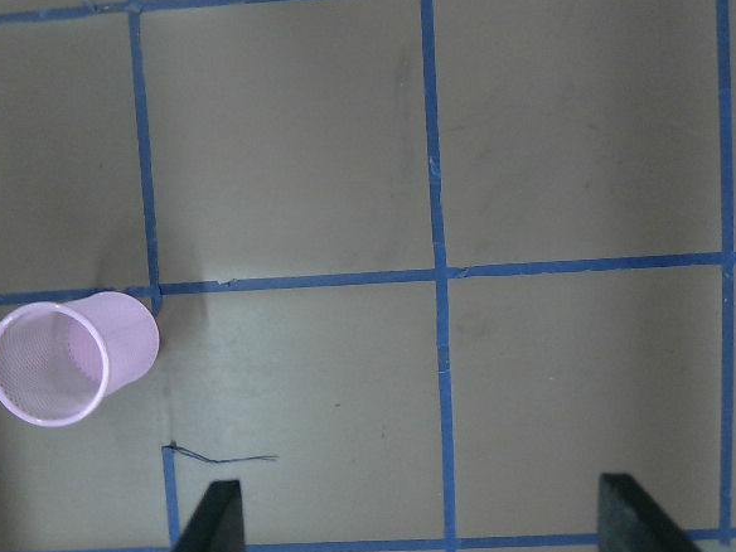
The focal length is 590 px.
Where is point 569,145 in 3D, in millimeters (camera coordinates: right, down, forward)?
(166, -108, 483)

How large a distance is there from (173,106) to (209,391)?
9.69 inches

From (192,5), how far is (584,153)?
0.35 m

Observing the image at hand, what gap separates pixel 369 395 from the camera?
50.9 cm

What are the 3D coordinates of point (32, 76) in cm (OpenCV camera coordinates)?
(-28.6, -17.0, 50.0)

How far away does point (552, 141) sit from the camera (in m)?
0.48

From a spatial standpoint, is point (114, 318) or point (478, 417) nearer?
point (114, 318)

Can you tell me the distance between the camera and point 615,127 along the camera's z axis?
0.48 metres

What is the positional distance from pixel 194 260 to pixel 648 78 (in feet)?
1.33

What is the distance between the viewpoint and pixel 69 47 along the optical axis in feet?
1.63

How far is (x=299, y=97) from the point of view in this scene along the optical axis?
491 mm

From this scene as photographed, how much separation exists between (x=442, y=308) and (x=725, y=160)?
26.1 centimetres

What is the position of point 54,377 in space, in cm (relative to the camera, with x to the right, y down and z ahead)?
(-25.2, 8.2, 47.3)

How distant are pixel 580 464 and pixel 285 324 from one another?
11.12 inches

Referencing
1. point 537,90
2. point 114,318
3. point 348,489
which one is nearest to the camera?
point 114,318

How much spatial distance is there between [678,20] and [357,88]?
10.46 inches

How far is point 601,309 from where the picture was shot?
1.618 ft

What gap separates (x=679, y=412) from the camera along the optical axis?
497 mm

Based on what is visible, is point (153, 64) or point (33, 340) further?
point (153, 64)

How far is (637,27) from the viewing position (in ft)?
1.55

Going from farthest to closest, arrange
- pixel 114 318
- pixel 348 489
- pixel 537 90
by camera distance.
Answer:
pixel 348 489, pixel 537 90, pixel 114 318

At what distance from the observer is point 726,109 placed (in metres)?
0.47
